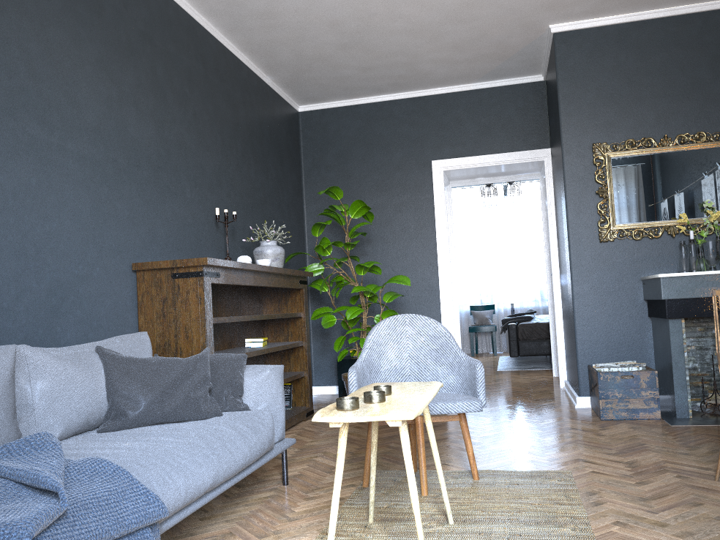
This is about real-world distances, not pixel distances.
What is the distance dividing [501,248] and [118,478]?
943 centimetres

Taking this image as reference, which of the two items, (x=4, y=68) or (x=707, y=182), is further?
(x=707, y=182)

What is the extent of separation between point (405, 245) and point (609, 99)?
2337mm

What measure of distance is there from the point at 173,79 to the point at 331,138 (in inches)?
106

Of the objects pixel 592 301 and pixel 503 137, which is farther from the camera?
pixel 503 137

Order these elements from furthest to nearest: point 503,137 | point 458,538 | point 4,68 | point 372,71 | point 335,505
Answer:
point 503,137, point 372,71, point 4,68, point 458,538, point 335,505

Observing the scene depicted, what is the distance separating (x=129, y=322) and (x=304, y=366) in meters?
1.90

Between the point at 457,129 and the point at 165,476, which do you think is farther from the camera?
the point at 457,129

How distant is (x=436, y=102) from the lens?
21.3 ft

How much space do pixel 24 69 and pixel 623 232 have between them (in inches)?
162

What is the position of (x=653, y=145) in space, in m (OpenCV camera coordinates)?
(2.23, -0.95, 4.93)

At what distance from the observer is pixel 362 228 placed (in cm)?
662

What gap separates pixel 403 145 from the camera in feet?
21.5

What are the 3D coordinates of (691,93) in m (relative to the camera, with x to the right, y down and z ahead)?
(2.50, -1.34, 4.93)

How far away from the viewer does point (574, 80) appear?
5116 millimetres

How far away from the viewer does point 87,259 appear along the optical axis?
3.21 metres

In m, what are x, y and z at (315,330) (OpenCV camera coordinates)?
(-0.46, 0.62, 6.68)

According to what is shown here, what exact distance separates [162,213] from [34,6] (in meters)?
1.33

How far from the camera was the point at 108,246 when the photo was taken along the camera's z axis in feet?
11.1

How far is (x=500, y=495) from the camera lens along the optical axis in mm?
2830

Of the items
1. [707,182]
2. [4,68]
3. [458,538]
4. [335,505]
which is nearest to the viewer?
[335,505]

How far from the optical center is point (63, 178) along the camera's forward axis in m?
3.08

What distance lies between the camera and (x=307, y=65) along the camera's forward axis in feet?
18.7
